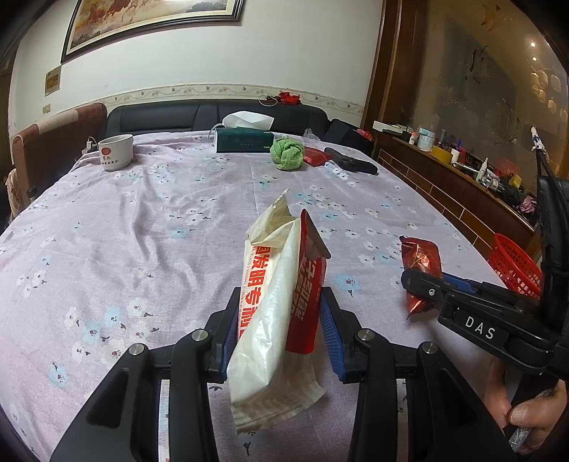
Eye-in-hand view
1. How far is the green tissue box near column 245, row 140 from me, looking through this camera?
0.49 m.
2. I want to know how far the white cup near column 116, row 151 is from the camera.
0.33 m.
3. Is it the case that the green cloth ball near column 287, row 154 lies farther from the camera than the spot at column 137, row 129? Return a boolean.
False
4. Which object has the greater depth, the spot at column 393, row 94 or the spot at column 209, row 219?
The spot at column 393, row 94.
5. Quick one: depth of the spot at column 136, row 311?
0.14 m.
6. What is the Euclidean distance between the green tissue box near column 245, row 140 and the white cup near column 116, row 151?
0.31 m.
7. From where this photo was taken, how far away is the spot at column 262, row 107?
1.38 m.
